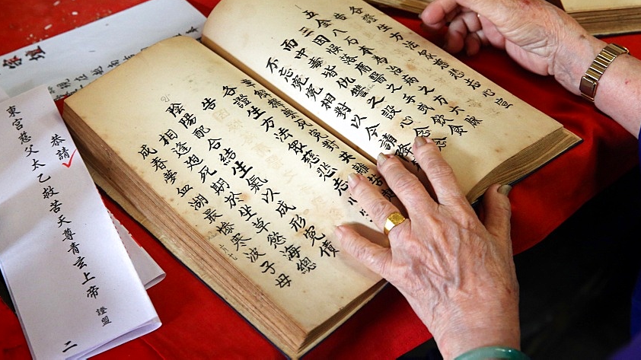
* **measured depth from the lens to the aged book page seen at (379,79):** 0.72 metres
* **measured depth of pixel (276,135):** 0.69 metres
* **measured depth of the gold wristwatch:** 0.77 metres
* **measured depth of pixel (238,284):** 0.64 metres
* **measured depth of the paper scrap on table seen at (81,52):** 0.84 metres
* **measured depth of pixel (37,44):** 0.85 metres
